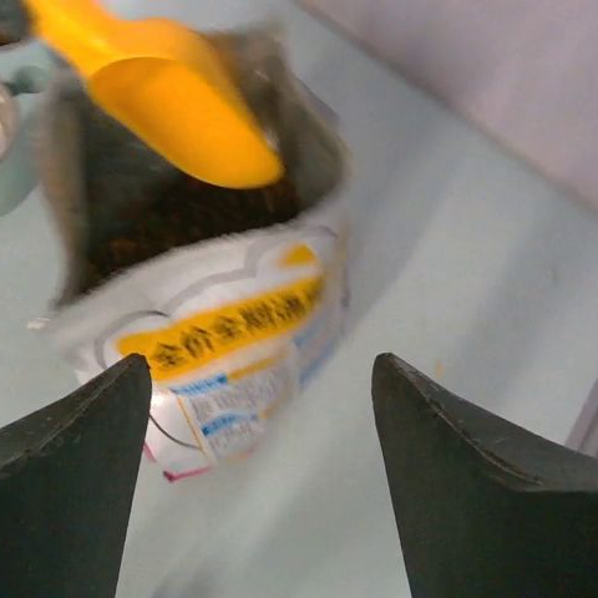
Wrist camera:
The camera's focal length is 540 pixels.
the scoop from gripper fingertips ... 16.2 centimeters
